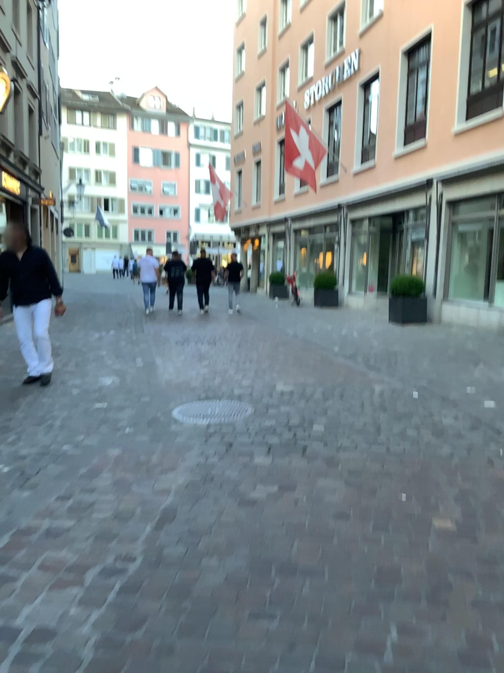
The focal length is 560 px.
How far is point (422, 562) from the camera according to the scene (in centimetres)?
240

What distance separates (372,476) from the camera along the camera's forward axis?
11.3 ft

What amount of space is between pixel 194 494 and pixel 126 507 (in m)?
0.38

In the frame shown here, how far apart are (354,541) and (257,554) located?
1.54ft

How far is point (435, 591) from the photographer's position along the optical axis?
2188mm

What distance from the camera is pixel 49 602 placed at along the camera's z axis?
206 centimetres

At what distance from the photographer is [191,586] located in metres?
2.18

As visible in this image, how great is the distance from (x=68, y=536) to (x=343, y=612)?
131 cm

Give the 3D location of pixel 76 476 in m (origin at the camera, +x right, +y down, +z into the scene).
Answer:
(-1.05, 0.88, 3.35)

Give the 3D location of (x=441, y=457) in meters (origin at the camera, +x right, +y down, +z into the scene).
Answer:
(1.30, 0.88, 3.84)

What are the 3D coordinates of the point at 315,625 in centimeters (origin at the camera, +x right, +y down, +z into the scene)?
(22, 103, 195)

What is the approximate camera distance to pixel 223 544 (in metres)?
2.52

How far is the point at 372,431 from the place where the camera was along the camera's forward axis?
4.45m

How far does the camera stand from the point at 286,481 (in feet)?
10.8

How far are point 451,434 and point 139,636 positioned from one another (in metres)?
3.21

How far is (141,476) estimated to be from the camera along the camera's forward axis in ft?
11.0
